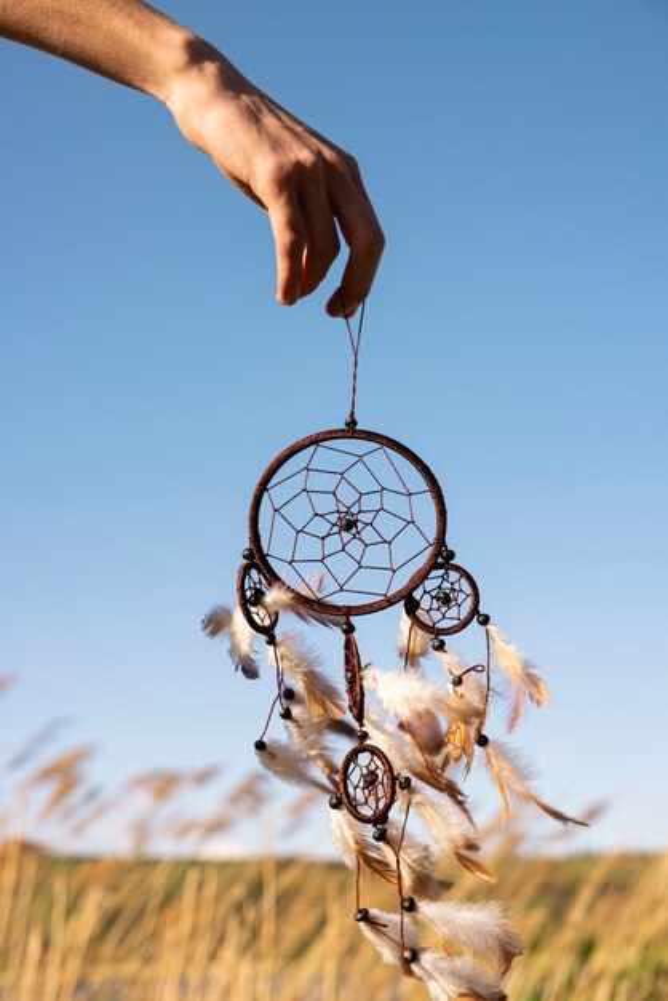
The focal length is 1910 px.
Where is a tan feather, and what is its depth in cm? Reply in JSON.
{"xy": [516, 677], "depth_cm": 106.8}
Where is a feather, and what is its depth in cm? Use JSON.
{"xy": [414, 696], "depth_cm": 102.1}
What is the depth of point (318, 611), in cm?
102.1
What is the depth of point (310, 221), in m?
0.953
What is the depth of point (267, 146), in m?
0.943
